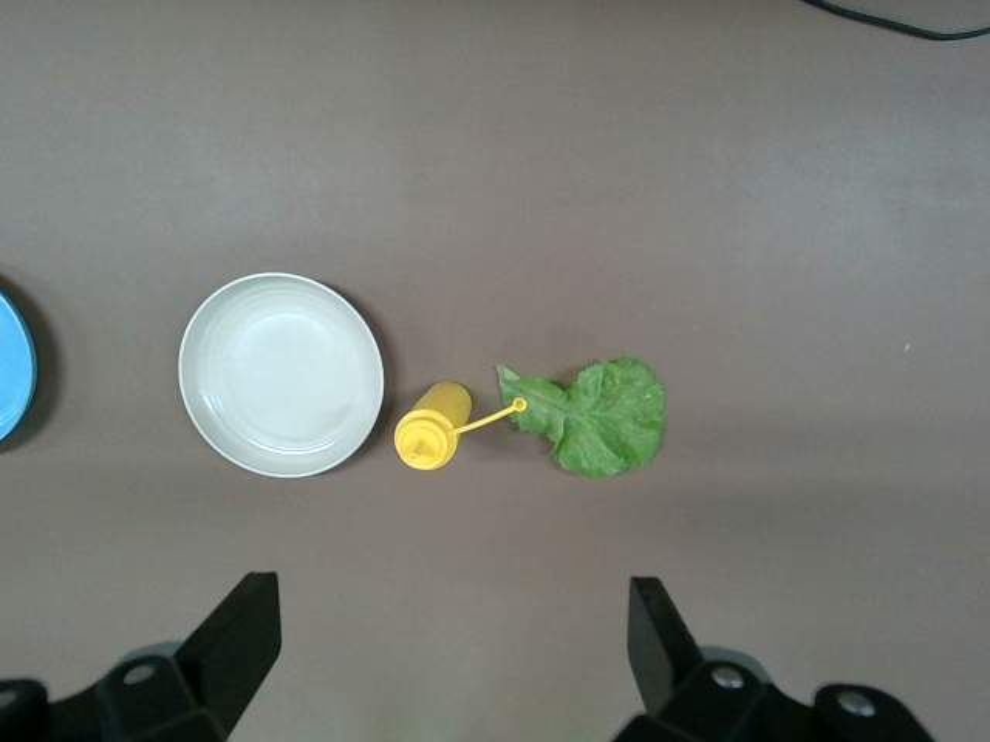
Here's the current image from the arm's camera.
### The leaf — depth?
around 572 mm

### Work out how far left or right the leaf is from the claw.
right by 115 mm

